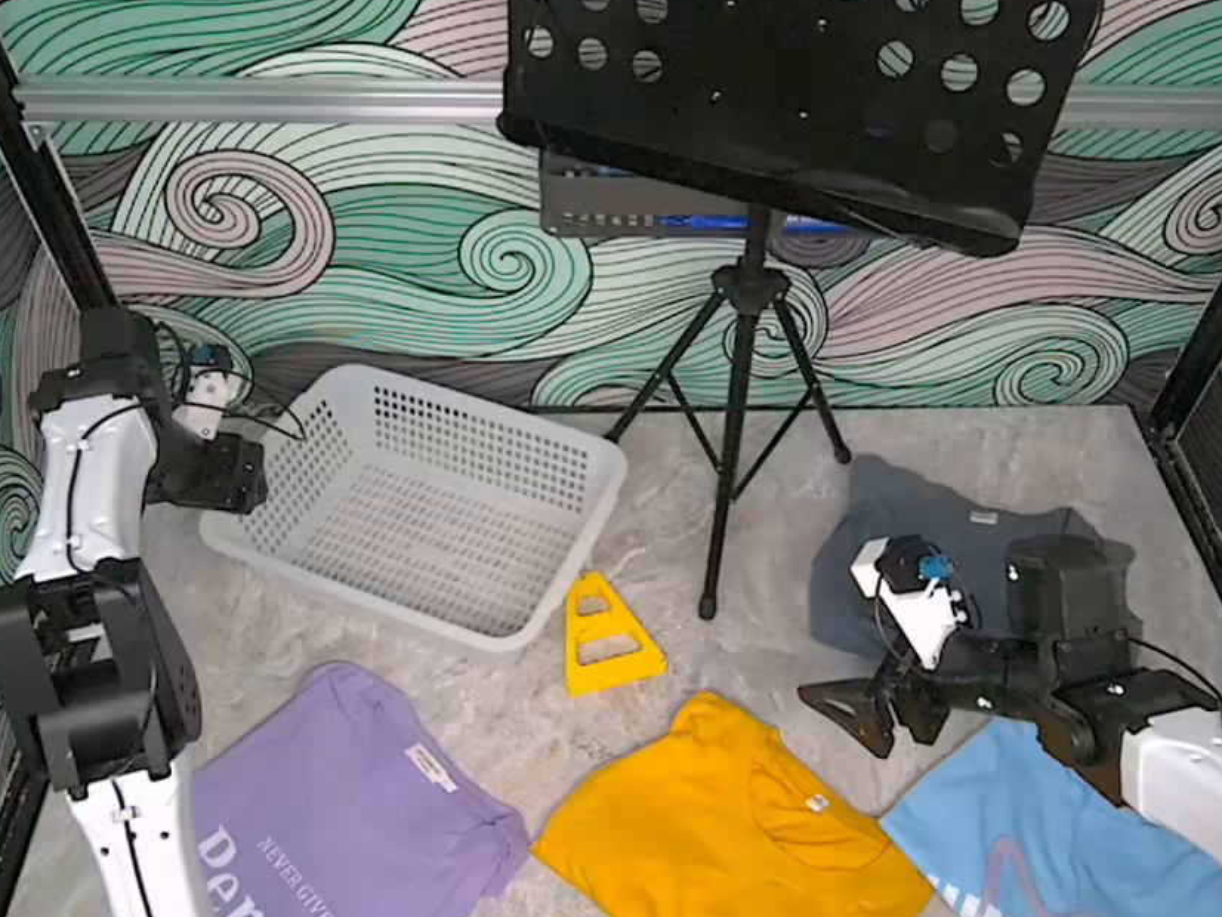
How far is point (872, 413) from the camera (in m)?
1.265
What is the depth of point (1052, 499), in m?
1.162
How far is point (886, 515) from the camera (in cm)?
108.8
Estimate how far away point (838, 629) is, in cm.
103.5
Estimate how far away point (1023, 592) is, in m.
0.704
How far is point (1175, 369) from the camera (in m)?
1.237
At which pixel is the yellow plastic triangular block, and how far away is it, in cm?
(608, 648), 102.6 cm
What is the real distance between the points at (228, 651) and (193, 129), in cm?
49.4
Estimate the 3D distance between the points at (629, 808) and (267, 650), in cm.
38.6
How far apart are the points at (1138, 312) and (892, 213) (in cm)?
54.8
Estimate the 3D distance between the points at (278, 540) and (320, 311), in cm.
26.7
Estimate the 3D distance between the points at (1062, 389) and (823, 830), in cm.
64.5
